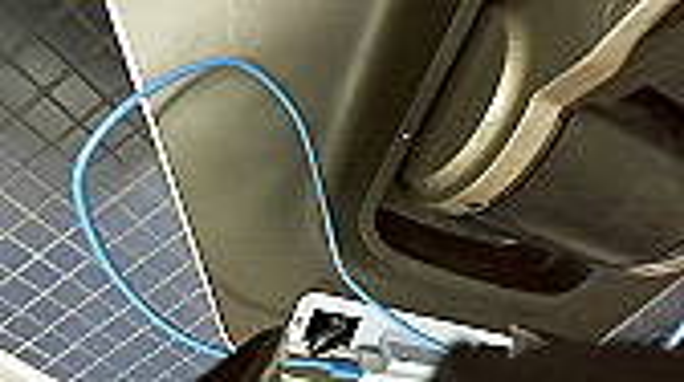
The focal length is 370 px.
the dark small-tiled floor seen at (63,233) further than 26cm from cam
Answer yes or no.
yes
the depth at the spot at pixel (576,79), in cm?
14.6cm
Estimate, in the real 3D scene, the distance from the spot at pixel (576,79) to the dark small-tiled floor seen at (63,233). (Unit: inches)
26.4in
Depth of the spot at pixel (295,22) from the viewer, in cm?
21.0cm
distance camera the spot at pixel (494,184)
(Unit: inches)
6.9in
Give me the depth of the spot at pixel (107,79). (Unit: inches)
19.2in
